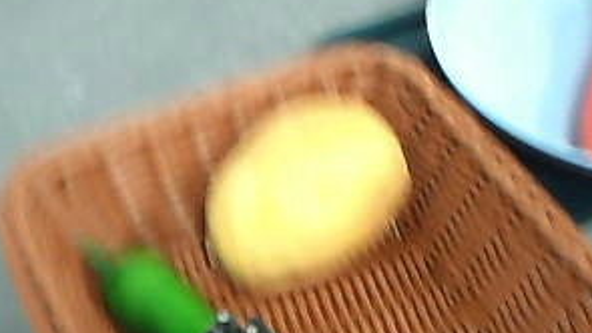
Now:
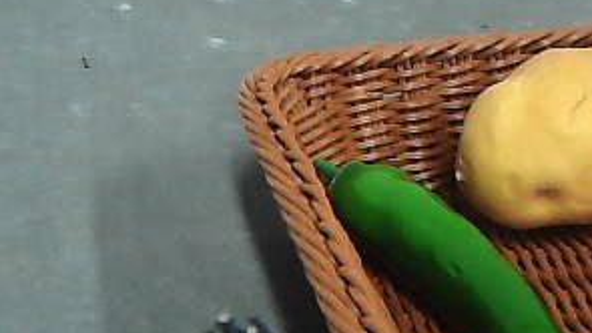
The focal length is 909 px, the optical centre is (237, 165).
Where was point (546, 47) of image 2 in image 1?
[280, 99]
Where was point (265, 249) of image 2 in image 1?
hidden
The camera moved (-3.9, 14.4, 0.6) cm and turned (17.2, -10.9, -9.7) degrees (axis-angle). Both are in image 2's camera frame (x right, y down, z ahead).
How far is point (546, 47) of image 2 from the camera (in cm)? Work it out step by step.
In image 1: (280, 99)
Lens distortion: small
Corrected for the turn = (280, 99) rotated by (-17.2, 10.9, 9.7) degrees = (448, 401)
Shift in y = 401 - 47 = 354 px
Pixels from centre = 401 - 165 = 236 px
Depth = (focal length × move down - pixels from centre × move ahead) / shift = (909 × 14.4 - 236 × 0.6) / 354 = (13089.6 - 141.6) / 354 = 12948 / 354 = 36.6 cm
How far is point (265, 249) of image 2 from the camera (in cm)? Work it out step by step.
In image 1: hidden, so can't triangulate
Depth ≈ 35.6 cm
